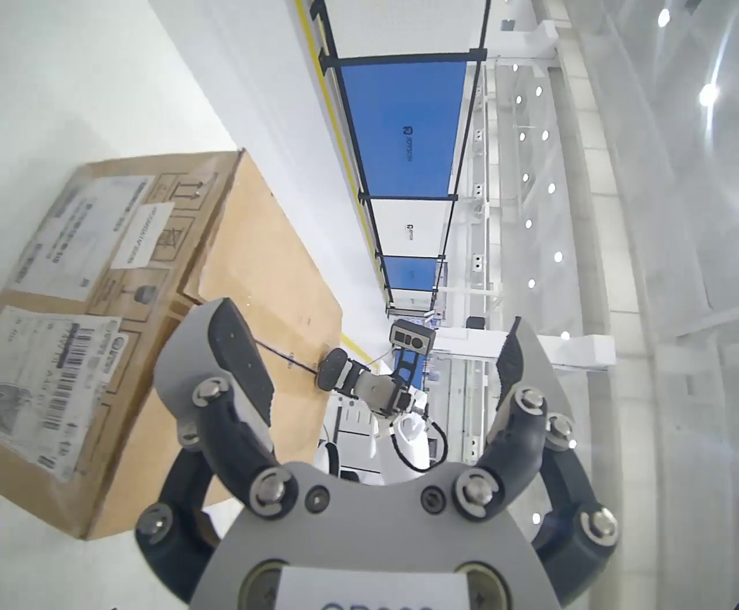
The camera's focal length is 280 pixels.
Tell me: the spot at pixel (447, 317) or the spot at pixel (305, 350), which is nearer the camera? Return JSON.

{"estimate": "spot at pixel (305, 350)"}

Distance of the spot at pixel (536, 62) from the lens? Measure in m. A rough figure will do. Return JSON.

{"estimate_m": 5.3}

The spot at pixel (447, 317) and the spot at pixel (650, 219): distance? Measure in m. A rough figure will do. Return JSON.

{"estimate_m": 4.0}

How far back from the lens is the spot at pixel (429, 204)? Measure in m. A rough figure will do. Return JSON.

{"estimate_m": 3.2}

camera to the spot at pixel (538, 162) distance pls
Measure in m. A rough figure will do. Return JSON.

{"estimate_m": 5.9}

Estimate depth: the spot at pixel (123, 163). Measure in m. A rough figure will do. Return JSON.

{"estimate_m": 0.2}

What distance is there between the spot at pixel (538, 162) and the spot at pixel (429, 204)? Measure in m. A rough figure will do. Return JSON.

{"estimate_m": 4.5}

